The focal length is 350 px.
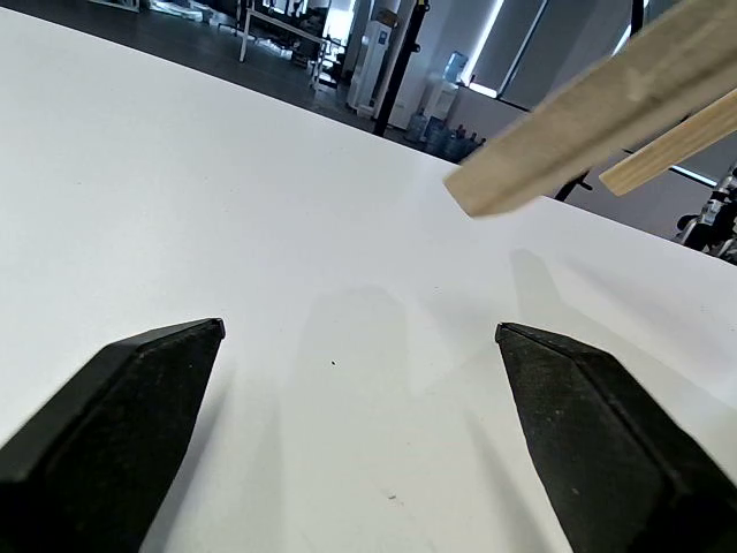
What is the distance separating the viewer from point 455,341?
0.166 metres

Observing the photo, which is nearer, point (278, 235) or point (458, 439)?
point (458, 439)

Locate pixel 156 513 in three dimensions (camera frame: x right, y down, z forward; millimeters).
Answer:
(-45, 44, 74)

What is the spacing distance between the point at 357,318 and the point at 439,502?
0.077 metres

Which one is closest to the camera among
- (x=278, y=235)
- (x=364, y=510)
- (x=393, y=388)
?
(x=364, y=510)

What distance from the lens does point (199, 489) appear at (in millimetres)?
83

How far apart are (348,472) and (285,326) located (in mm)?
59

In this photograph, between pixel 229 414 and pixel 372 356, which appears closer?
pixel 229 414

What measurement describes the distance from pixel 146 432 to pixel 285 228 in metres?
0.141

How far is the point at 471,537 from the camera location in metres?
0.098

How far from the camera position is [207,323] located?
89mm

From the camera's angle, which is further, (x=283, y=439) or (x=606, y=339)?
(x=606, y=339)

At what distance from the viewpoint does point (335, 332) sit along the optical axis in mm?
142

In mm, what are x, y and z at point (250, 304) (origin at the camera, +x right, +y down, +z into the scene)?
(-46, 1, 137)

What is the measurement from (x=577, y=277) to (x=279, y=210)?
257 millimetres

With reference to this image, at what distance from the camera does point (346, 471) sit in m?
0.100

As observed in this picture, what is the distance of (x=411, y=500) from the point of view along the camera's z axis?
0.330 feet

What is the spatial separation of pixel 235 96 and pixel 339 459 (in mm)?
391

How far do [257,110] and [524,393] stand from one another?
0.376 m

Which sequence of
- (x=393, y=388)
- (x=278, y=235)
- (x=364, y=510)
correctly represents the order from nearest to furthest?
(x=364, y=510) → (x=393, y=388) → (x=278, y=235)

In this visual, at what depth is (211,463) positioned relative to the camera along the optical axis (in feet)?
0.292

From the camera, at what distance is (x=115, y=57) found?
1.066 feet

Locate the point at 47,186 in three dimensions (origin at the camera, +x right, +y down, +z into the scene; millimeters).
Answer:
(-137, -49, 148)
